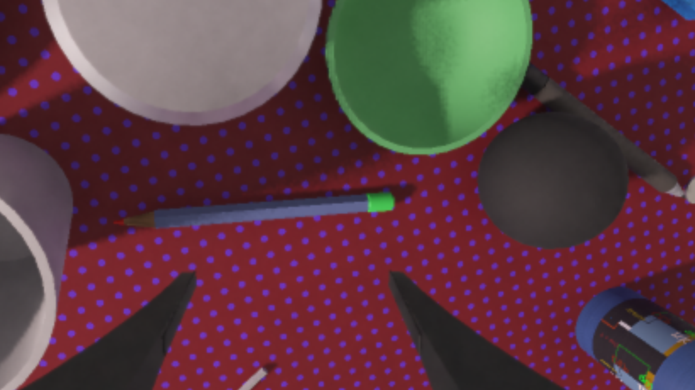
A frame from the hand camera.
measured distance the bowl at (429, 41) to the bottle at (683, 372) = 8.2 inches.
true distance the pencil at (261, 211) to the ball at (553, 180) = 5.2 inches.
the pencil at (261, 211) vs the spot at (487, 285) farther = The spot at (487, 285).
the ball at (553, 180) vs the marker at (570, 104) nearer camera = The ball.
nearest to cam (the bottle at (683, 372)|the spot at (612, 185)) = The spot at (612, 185).
d(the marker at (570, 104), the spot at (590, 221)) = 2.9 inches.
camera proximity the spot at (467, 261) vs the spot at (331, 202) = The spot at (331, 202).
